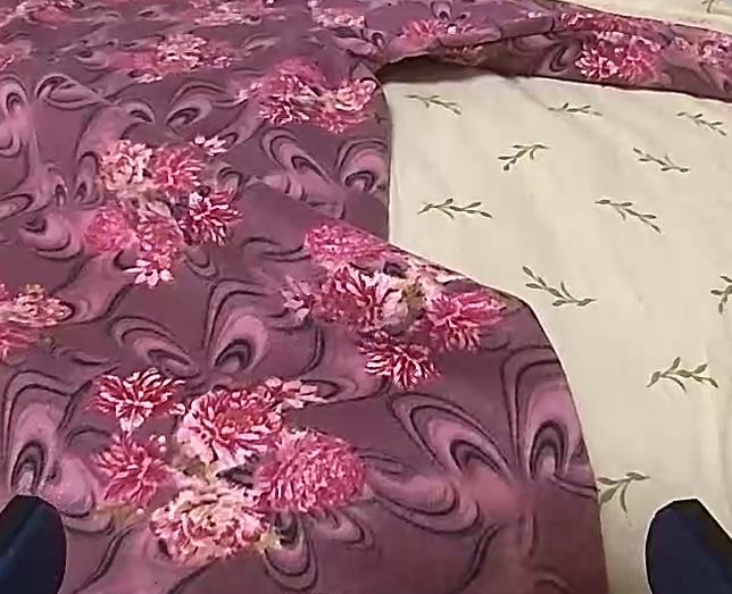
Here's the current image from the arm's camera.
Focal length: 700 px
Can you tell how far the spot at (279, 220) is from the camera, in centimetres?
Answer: In camera coordinates, the spot at (279, 220) has a depth of 20.1 cm.
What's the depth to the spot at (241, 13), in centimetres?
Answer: The camera sees the spot at (241, 13) at a depth of 38.4 cm.
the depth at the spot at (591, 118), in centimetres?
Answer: The spot at (591, 118) lies at roughly 30.5 cm from the camera.
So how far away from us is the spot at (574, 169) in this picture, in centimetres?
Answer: Relative to the camera, the spot at (574, 169) sits at a depth of 27.8 cm.
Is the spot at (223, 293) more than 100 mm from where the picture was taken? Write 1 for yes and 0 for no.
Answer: 1
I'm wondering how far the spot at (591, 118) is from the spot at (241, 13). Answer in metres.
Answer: As the crow flies, the spot at (241, 13) to the spot at (591, 118) is 0.213 m.
